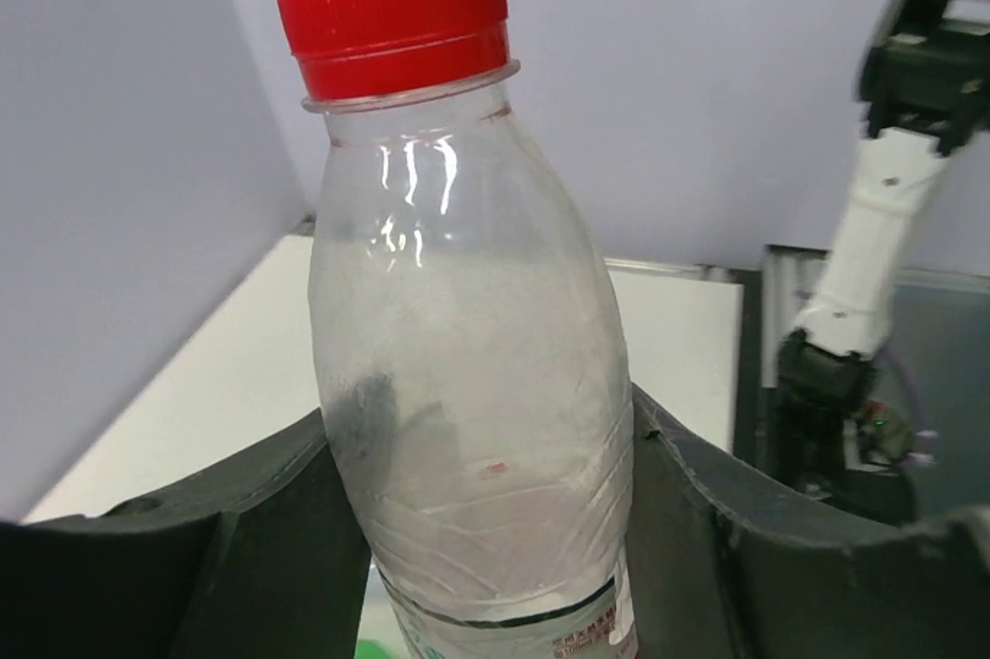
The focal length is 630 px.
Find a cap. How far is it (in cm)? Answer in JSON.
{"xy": [393, 28], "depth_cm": 7.6}
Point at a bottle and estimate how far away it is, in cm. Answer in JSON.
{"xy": [474, 359], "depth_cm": 8.9}
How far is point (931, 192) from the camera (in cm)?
43.4
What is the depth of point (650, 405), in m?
0.12
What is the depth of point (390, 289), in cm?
8.7
